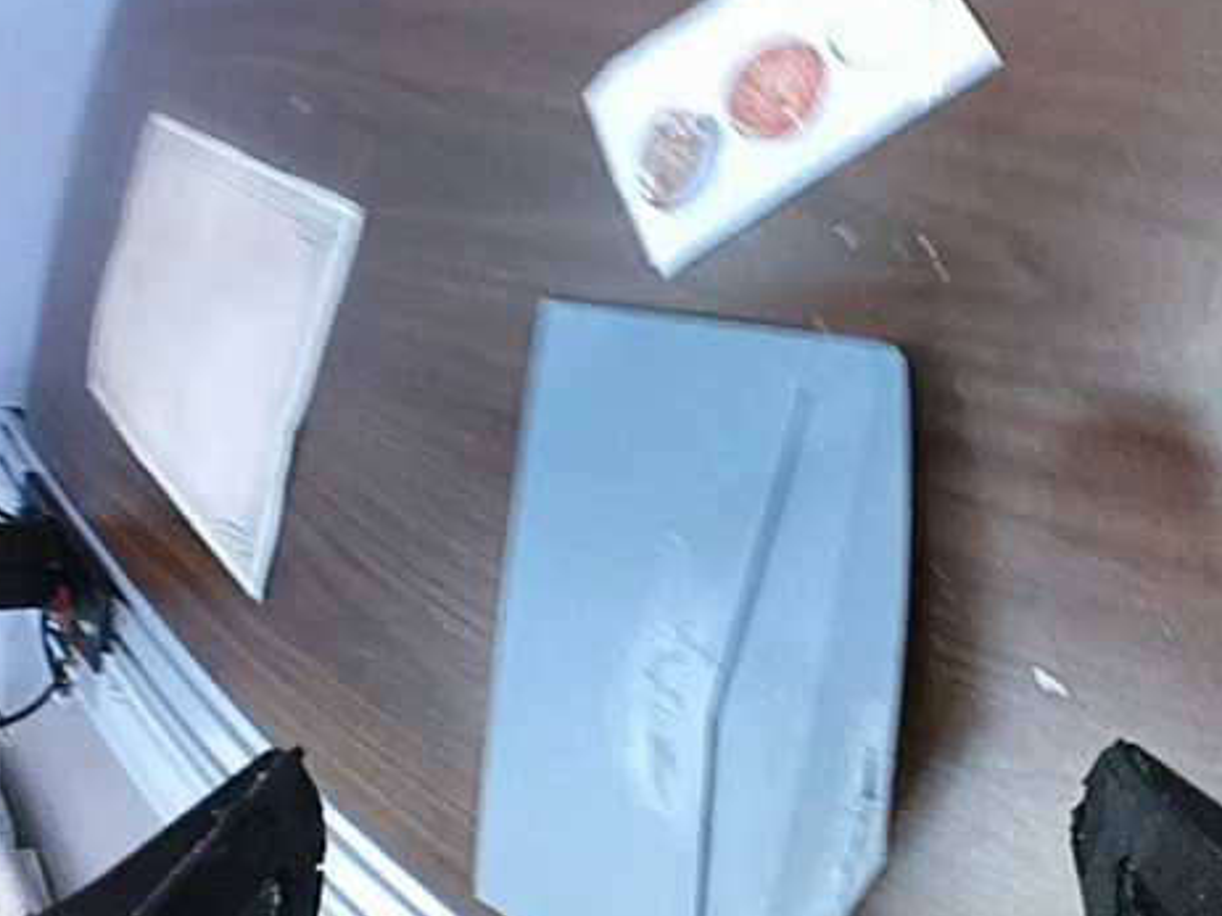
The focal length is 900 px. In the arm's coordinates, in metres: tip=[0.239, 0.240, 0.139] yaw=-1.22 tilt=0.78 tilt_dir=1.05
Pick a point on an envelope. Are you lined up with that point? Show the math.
Envelope: at (708, 576)
Where the gripper would land if lowered vertically: (995, 630)
Offset right in the image ≈ -0.080 m
Offset up in the image ≈ 0.012 m
Image right, in the arm's axes = (cos(yaw), sin(yaw)) = (cos(-1.22), sin(-1.22)) = (0.344, -0.939)
Image up, in the arm's axes = (-sin(yaw), cos(yaw)) = (0.939, 0.344)
Move = offset right × image right + offset up × image up = -0.080 × (0.344, -0.939) + 0.012 × (0.939, 0.344) = (-0.016, 0.079) m
New position = tip + move = (0.239, 0.240) + (-0.016, 0.079) = (0.223, 0.319) m
Length of the move = √((-0.016)² + 0.079²) = 0.081 m
Lined up (within 0.02 m)? 0.081 ≥ 0.02, so no
